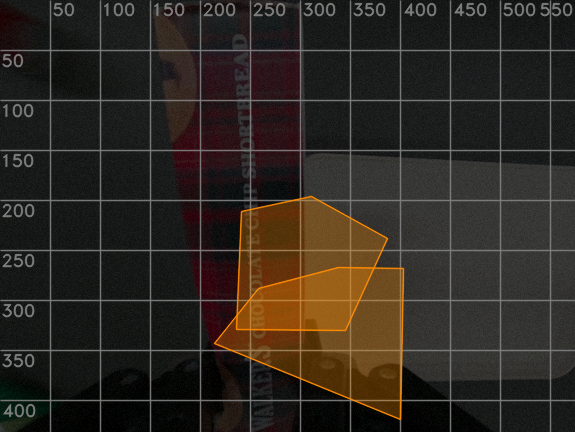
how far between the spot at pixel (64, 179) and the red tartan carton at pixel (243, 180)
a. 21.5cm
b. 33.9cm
b. 33.9cm
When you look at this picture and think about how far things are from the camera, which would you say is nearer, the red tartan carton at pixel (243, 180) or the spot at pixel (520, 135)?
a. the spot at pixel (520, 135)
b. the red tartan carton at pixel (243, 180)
b. the red tartan carton at pixel (243, 180)
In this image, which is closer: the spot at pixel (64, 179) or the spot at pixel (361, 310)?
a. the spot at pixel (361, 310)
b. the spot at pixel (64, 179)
b. the spot at pixel (64, 179)
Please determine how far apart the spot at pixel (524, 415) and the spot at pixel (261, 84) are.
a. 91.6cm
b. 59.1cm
b. 59.1cm
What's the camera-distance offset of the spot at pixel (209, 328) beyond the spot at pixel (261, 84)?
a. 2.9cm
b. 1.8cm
a. 2.9cm
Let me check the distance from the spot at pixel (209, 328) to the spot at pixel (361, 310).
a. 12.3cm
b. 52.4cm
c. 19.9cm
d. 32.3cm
d. 32.3cm
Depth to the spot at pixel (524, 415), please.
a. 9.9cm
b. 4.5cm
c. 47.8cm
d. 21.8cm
c. 47.8cm
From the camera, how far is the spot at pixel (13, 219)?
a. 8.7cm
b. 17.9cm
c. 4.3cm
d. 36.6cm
d. 36.6cm
